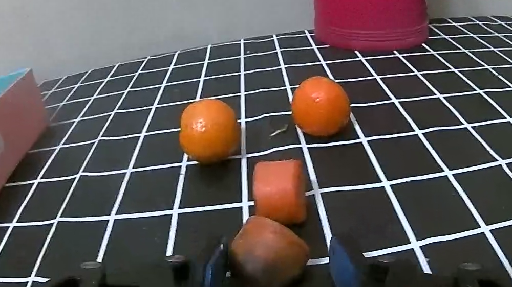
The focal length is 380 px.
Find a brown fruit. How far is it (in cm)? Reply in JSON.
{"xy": [269, 262], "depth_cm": 14.2}
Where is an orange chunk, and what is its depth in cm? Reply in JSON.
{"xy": [280, 191], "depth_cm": 17.0}
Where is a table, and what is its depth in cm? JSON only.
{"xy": [509, 186], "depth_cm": 18.8}
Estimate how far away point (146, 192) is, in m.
0.221
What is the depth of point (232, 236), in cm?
18.5
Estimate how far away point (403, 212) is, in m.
0.185
